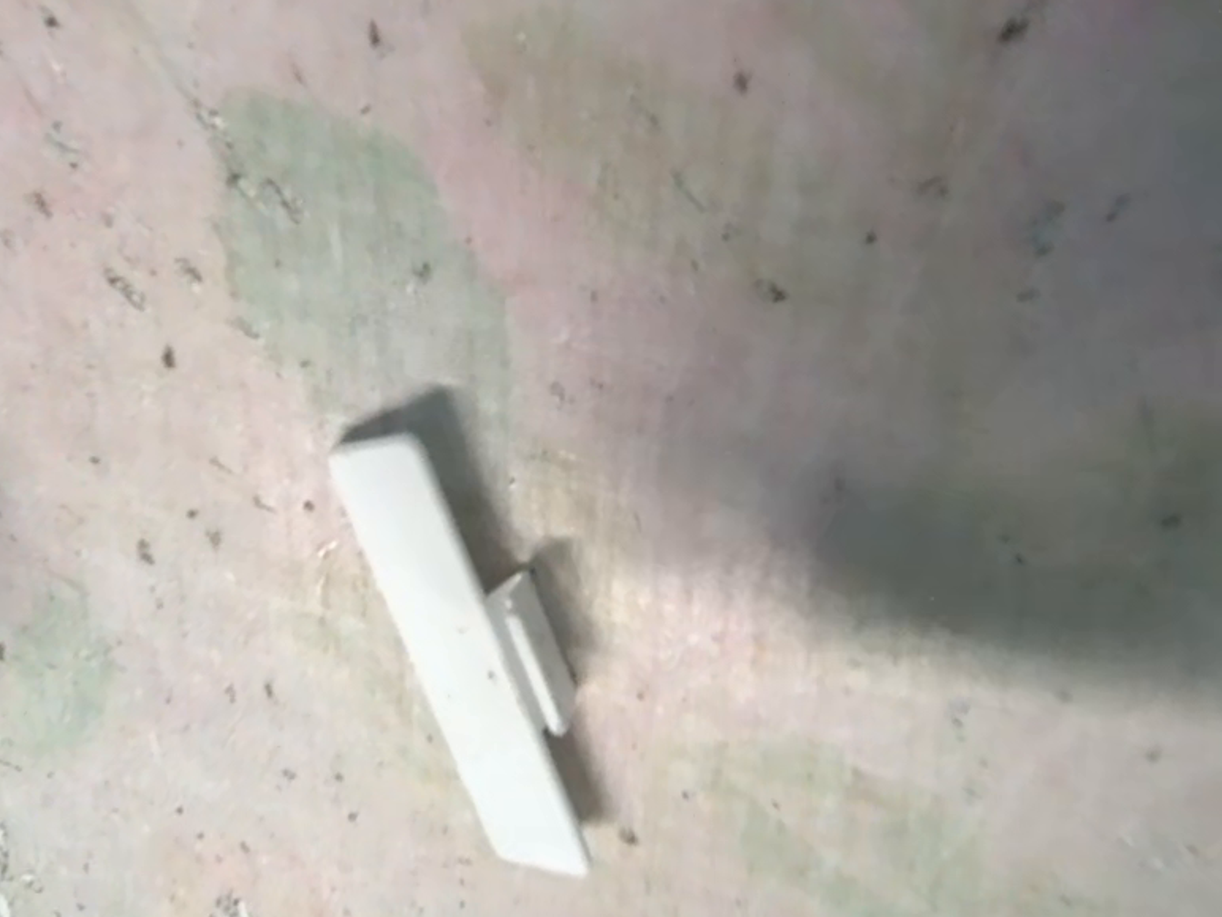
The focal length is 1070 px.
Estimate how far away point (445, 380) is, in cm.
12.3
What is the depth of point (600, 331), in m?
0.12
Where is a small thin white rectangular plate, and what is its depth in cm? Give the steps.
Position in the image: (458, 640)
Edges: (381, 435), (565, 873)
Apparent span = √((565 - 381)² + (873 - 435)²) = 475 px
Physical span ≈ 6.0 cm
Depth = focal length × physical span / apparent span = 1070 × 6.0 / 475 = 13.5 cm
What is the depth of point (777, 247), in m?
0.11
